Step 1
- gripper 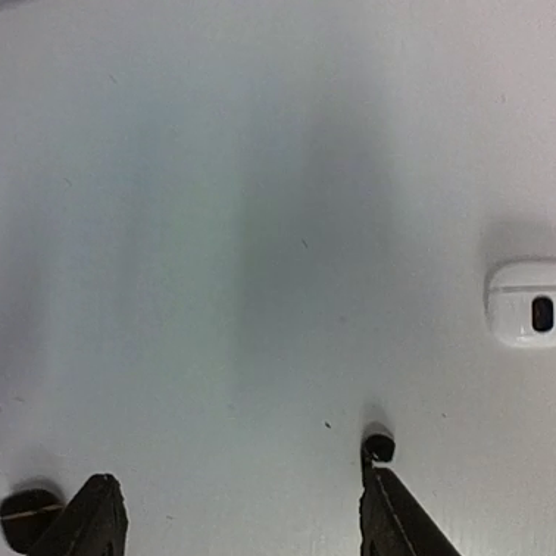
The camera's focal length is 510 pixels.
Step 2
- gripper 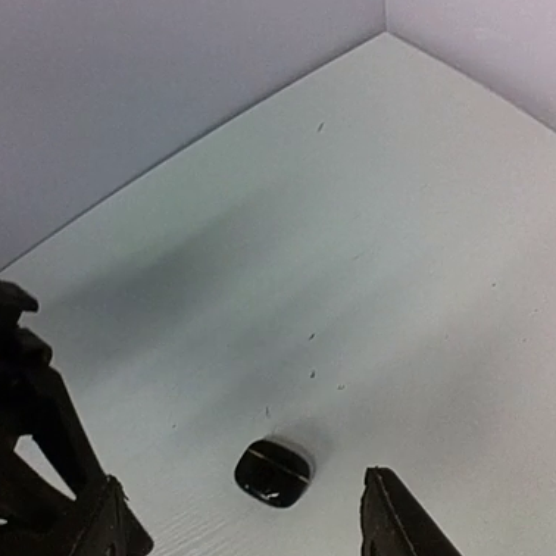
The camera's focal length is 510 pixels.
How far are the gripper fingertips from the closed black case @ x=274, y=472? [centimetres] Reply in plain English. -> About 27.8 centimetres.
